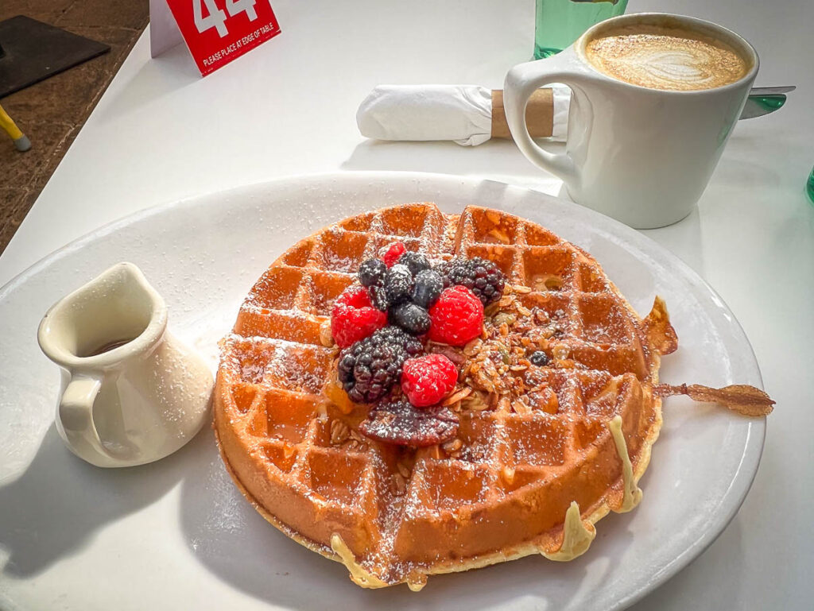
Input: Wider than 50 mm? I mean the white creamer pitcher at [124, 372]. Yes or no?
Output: Yes.
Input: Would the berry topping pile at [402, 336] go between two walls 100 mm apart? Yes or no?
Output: Yes.
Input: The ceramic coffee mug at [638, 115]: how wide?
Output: The real-world width of the ceramic coffee mug at [638, 115] is close to 100 mm.
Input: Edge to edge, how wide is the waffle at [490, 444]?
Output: To fit around the waffle at [490, 444], the fingers should spread 172 mm.
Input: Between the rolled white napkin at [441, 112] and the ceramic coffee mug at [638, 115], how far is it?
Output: Measured point to point, the ceramic coffee mug at [638, 115] and the rolled white napkin at [441, 112] are 142 mm apart.
